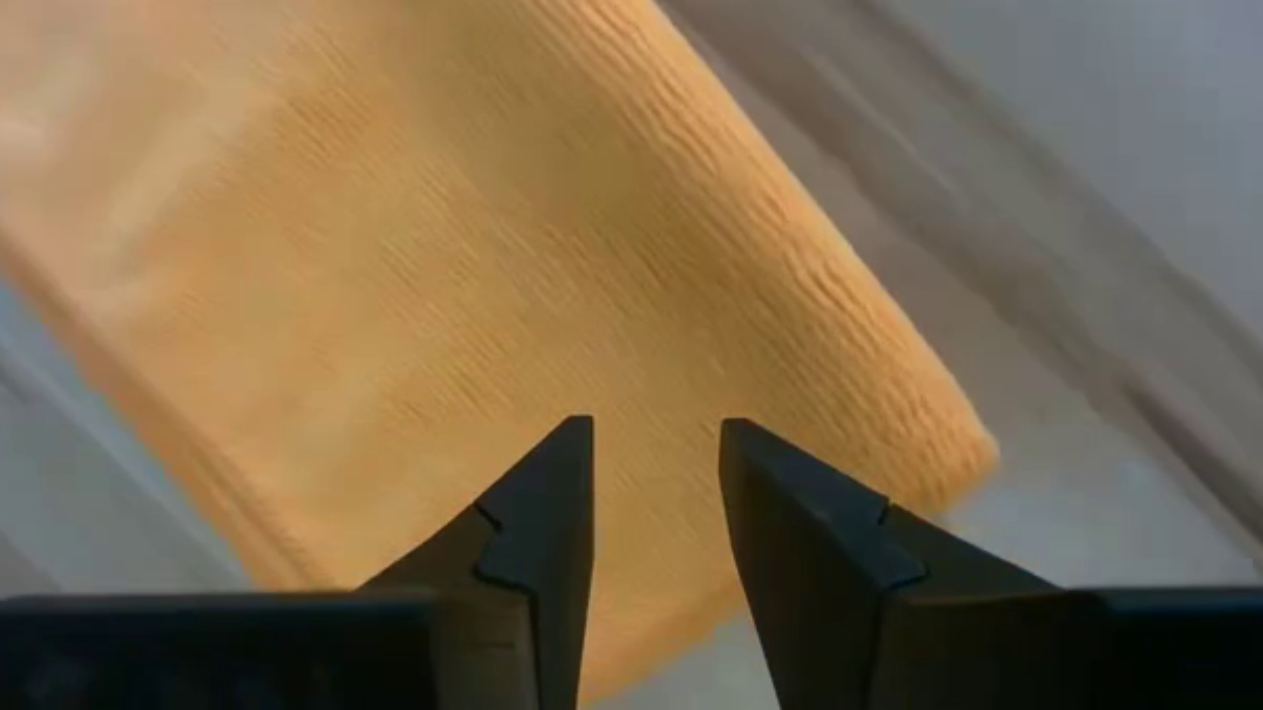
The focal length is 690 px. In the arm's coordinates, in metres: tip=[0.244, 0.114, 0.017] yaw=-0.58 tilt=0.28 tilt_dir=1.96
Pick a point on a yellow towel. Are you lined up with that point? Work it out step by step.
Yellow towel: at (391, 213)
Spot straight below the gripper: (692, 407)
Offset right in the picture ~ -0.061 m
Offset up in the picture ~ 0.035 m
Picture right, in the arm's axes = (cos(yaw), sin(yaw)) = (cos(-0.58), sin(-0.58)) = (0.836, -0.548)
Picture up, in the arm's axes = (-sin(yaw), cos(yaw)) = (0.548, 0.836)
Move = offset right * picture right + offset up * picture up = -0.061 * (0.836, -0.548) + 0.035 * (0.548, 0.836) = (-0.032, 0.063) m
New position = tip + move = (0.244, 0.114) + (-0.032, 0.063) = (0.212, 0.177) m
Length of the move = sqrt((-0.032)**2 + 0.063**2) = 0.071 m
Lined up (within 0.02 m)? 0.071 >= 0.02, so no
